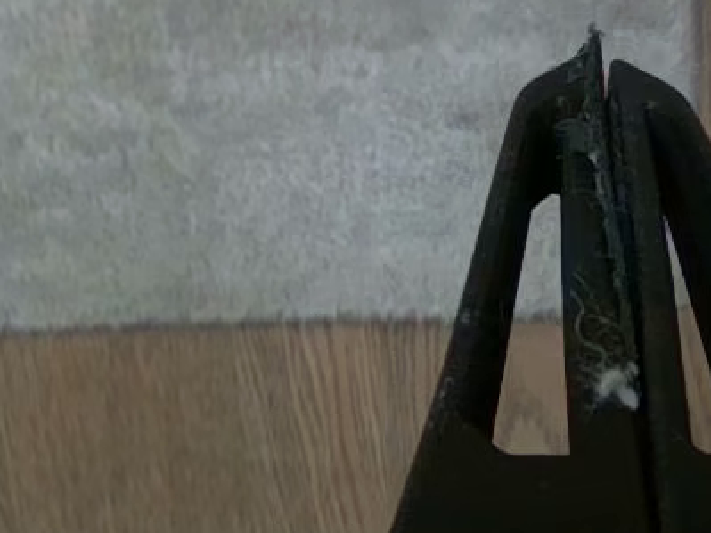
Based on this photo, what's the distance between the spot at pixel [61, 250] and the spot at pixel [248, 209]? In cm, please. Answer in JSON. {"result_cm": 9.7}
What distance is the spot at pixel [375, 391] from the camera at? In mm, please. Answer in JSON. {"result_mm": 595}
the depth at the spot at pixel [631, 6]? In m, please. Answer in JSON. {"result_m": 0.505}
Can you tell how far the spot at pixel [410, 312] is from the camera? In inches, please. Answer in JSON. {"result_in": 21.8}
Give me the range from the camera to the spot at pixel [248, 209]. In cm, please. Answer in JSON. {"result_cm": 56.4}
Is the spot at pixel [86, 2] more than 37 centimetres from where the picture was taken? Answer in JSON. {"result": true}
